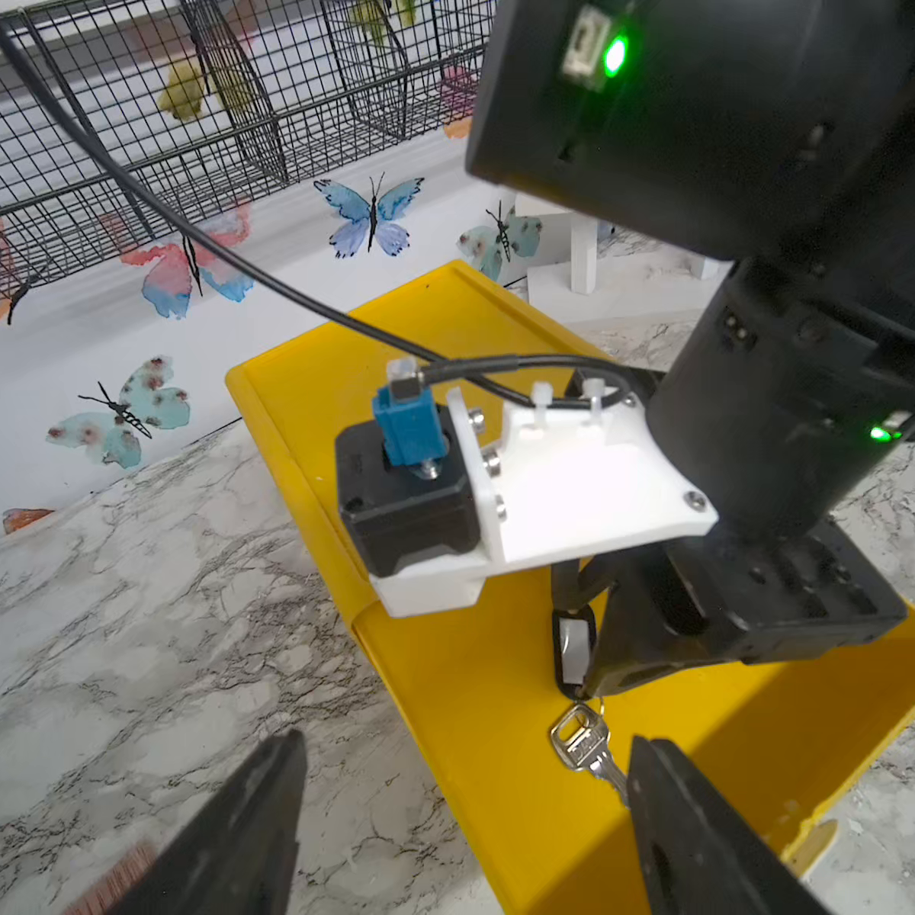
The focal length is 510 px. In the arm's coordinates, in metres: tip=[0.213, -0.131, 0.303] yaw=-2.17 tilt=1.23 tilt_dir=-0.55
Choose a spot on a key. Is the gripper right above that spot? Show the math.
Key: at (582, 744)
Going straight down, the gripper lands: below the image
Offset right in the image ≈ 0.033 m
Offset up in the image ≈ 0.047 m
Image right, in the arm's axes = (cos(yaw), sin(yaw)) = (cos(-2.17), sin(-2.17)) = (-0.564, -0.826)
Image up, in the arm's axes = (-sin(yaw), cos(yaw)) = (0.826, -0.564)
Move = offset right · image right + offset up · image up = 0.033 · (-0.564, -0.826) + 0.047 · (0.826, -0.564) = (0.020, -0.054) m
Goal = tip + move = (0.213, -0.131) + (0.020, -0.054) = (0.233, -0.185) m
Distance to move = √(0.020² + (-0.054)²) = 0.058 m
Lined up (within 0.02 m)? 0.058 ≥ 0.02, so no
